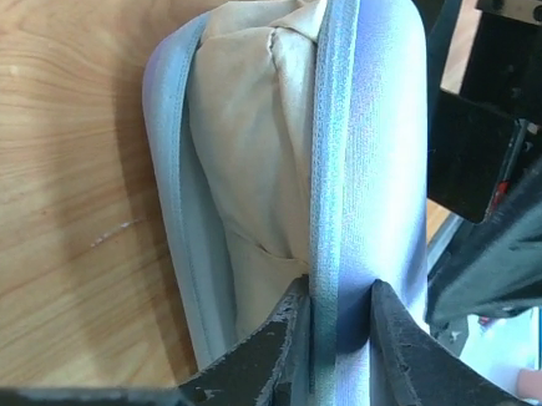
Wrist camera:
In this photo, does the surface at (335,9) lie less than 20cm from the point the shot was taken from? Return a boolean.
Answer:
True
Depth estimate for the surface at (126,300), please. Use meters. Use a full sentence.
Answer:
From the viewpoint of this photo, the surface at (126,300) is 0.158m away.
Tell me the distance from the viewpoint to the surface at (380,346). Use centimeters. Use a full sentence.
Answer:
Relative to the camera, the surface at (380,346) sits at a depth of 9.7cm.
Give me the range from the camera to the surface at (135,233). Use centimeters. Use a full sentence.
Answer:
From the lens, the surface at (135,233) is about 16.1cm away.
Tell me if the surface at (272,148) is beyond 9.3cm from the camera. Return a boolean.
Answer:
True
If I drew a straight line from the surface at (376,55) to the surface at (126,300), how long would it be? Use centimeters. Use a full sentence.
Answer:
The direct distance between the surface at (376,55) and the surface at (126,300) works out to 9.6cm.
